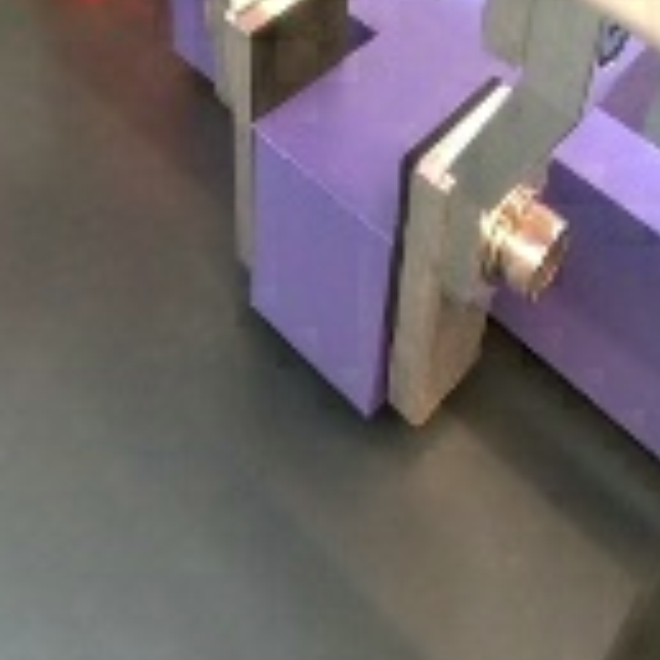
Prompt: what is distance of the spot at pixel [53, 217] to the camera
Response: ~171 millimetres

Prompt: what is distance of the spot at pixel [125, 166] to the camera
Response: ~182 millimetres

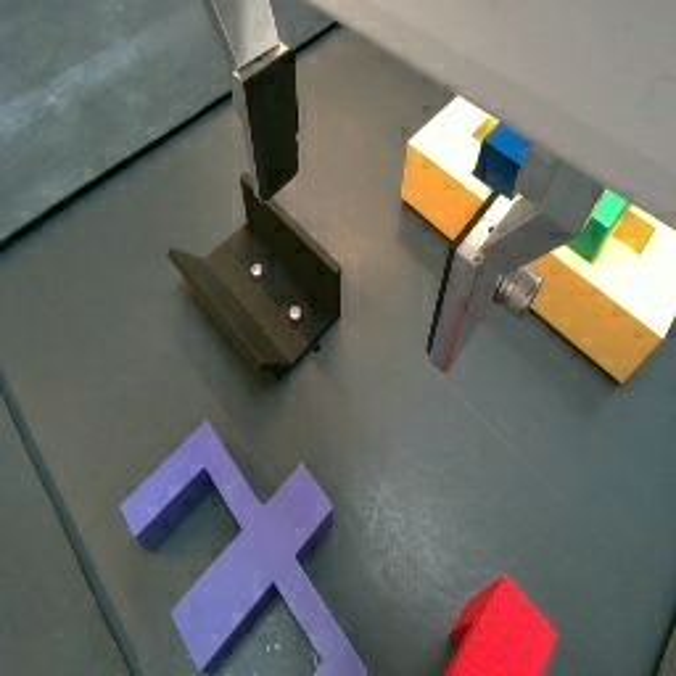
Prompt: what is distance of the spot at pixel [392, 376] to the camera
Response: ~336 millimetres

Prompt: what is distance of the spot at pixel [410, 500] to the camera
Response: ~293 millimetres

